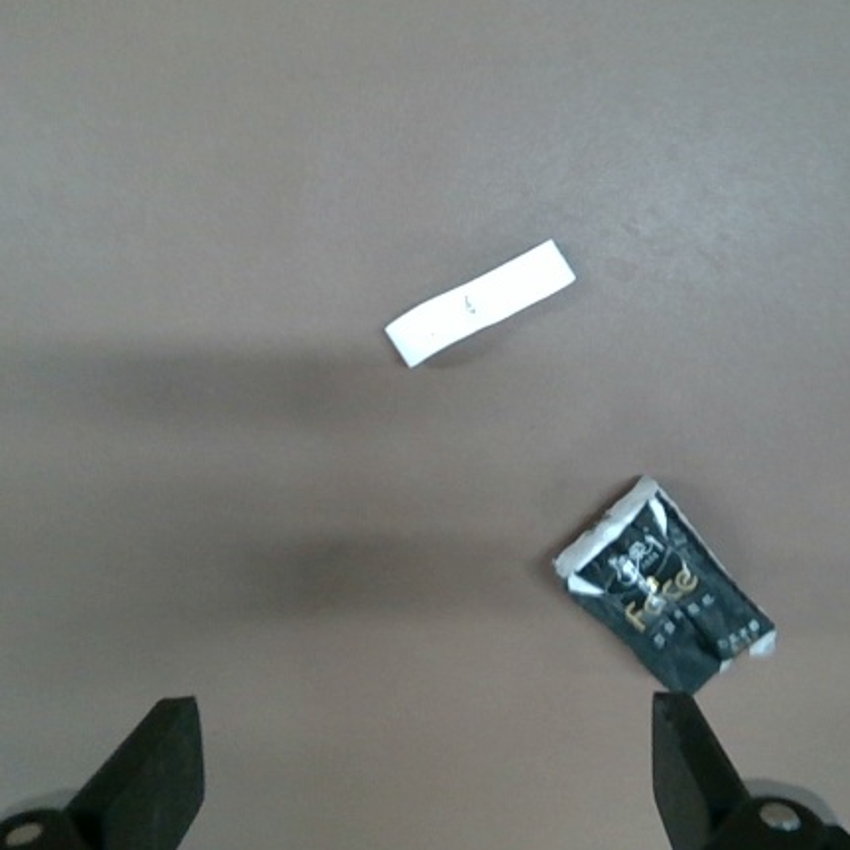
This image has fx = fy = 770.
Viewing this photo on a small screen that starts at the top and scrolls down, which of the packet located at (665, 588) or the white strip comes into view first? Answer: the white strip
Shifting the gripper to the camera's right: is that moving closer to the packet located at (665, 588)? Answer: yes
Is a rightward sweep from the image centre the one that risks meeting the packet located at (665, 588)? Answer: yes
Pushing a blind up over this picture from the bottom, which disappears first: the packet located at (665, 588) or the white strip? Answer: the packet
